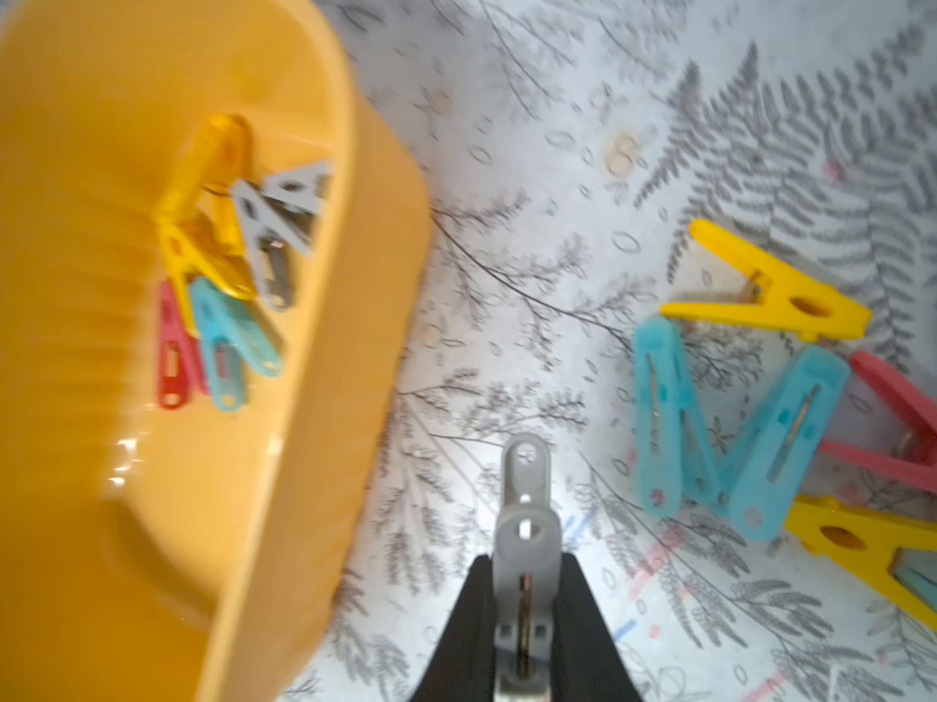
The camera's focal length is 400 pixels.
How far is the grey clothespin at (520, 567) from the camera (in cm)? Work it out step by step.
Actual size ≈ 1.3 cm
Opposite edges: (493, 565), (560, 570)
Apparent size = √((560 - 493)² + (570 - 565)²) = 67 px
Depth = focal length × actual size / apparent size = 400 × 1.3 / 67 = 7.8 cm
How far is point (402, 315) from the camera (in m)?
0.148
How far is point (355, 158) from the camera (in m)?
0.095
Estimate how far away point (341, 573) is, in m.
0.164
